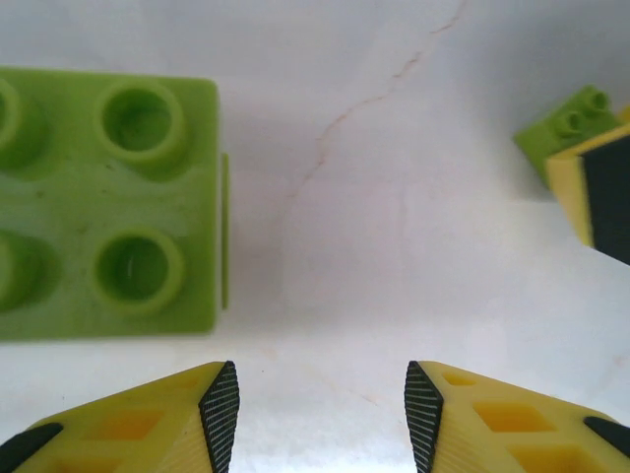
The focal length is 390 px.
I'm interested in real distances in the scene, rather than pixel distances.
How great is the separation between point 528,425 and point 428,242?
105 mm

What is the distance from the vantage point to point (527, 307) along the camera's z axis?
0.171 metres

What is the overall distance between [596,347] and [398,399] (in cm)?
9.8

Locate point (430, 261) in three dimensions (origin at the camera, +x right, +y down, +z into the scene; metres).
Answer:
(0.049, 0.011, 0.165)

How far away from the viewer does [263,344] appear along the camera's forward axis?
0.149 metres

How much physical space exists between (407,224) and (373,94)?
2.28 inches

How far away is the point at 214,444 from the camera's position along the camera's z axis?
3.01 inches

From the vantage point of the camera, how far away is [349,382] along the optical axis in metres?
0.154

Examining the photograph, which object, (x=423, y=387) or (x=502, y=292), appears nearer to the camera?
(x=423, y=387)

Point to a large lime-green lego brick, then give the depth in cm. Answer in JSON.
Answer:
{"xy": [107, 207], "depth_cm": 6.0}

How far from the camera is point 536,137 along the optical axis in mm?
163

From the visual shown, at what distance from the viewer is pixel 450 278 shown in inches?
6.53

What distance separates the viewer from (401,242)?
0.535 feet

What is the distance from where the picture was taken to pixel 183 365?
0.144 m

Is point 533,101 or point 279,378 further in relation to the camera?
point 533,101

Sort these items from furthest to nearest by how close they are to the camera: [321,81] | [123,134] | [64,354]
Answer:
[321,81]
[64,354]
[123,134]

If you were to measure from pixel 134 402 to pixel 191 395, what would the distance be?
10 mm

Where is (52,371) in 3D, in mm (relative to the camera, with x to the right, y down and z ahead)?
(-93, 48, 135)
